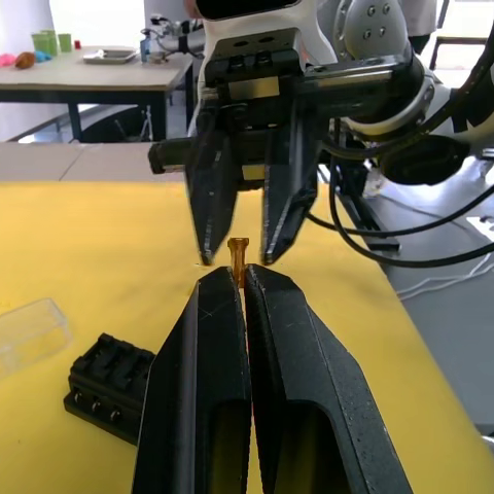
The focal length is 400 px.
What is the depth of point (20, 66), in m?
1.45
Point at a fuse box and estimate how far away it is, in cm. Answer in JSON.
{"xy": [110, 383], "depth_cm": 21.9}
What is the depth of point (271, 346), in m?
0.07
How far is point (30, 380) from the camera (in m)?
0.25
